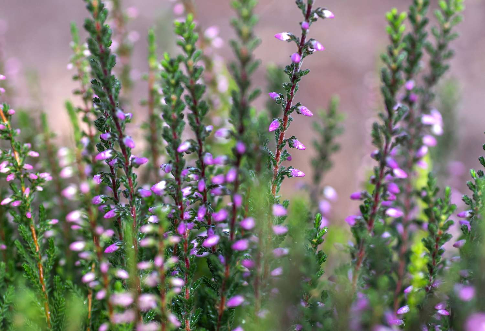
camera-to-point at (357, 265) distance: 137 mm
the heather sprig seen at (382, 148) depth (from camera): 140 mm
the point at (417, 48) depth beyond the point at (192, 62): 32 mm
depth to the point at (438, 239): 145 mm
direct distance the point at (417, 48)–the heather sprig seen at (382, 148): 40 mm
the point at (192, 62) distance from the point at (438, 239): 77 mm
